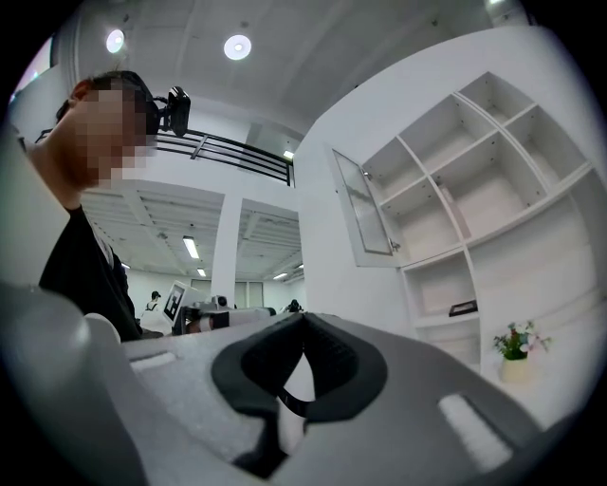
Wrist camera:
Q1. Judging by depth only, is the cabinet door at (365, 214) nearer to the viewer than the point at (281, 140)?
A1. yep

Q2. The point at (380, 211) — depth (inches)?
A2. 26.2 inches

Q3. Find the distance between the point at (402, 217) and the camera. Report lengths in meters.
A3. 0.768 meters

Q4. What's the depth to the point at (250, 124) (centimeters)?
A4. 285.7 centimeters

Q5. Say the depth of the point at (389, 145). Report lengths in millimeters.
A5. 648 millimeters

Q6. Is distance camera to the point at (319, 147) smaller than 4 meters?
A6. yep

